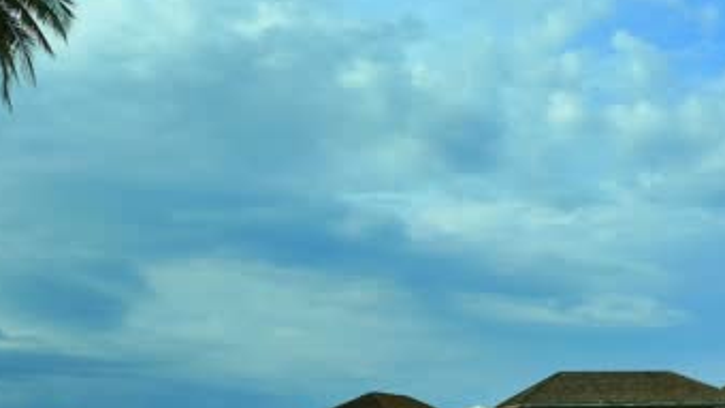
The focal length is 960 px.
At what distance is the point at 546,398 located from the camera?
44.2 metres

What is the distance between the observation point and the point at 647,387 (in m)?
45.8

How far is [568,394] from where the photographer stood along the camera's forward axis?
4459 centimetres

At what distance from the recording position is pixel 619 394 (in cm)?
4497
